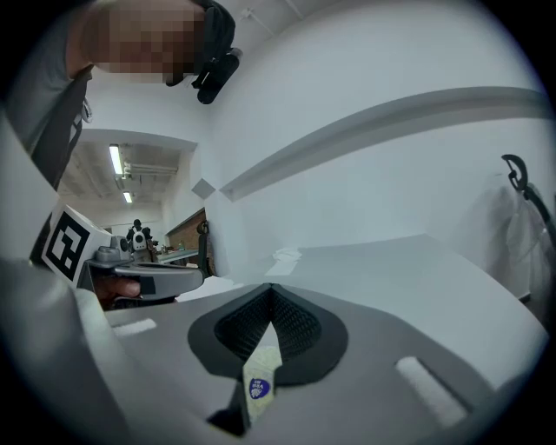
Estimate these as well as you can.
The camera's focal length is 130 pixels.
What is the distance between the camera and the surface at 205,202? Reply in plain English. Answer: Looking through the camera, the surface at 205,202 is about 161.0 cm away.
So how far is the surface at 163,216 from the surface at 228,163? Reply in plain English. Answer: Between the surface at 163,216 and the surface at 228,163, the distance is 509.8 cm.
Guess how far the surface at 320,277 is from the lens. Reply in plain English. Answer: The surface at 320,277 lies at roughly 46.3 cm from the camera.
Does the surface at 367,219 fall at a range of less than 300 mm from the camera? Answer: No
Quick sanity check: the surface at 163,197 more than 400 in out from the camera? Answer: No
